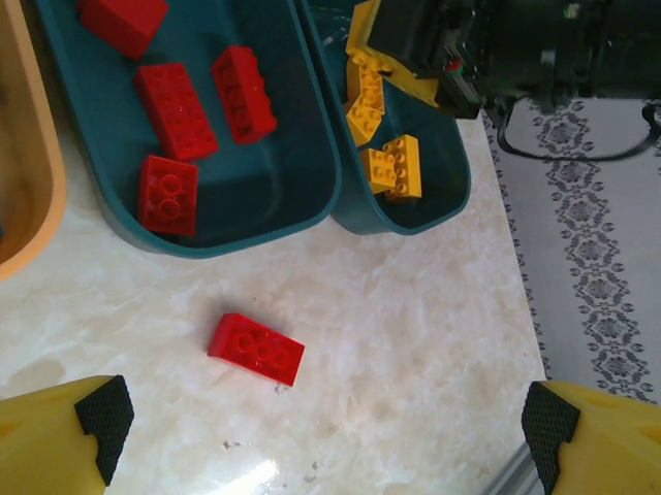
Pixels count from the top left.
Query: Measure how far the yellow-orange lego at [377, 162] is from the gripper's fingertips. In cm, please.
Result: Approx. 29.9 cm.
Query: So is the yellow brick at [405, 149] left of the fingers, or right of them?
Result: Right.
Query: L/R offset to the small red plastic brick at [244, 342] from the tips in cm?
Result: Left: 5.6 cm.
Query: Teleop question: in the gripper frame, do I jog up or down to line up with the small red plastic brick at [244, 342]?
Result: Down.
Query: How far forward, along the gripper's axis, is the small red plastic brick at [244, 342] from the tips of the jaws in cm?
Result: Approx. 15.2 cm.
